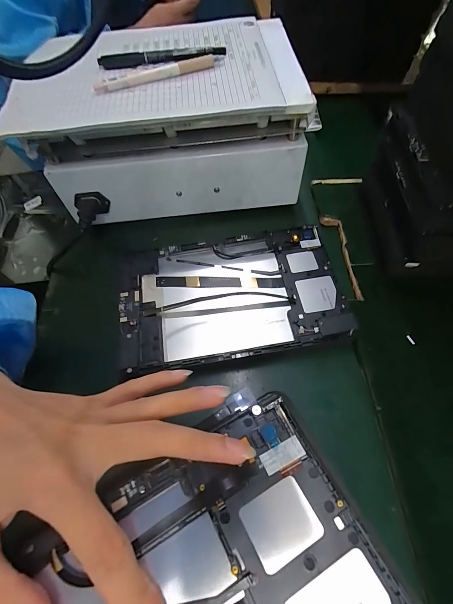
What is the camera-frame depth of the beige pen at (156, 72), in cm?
31.7
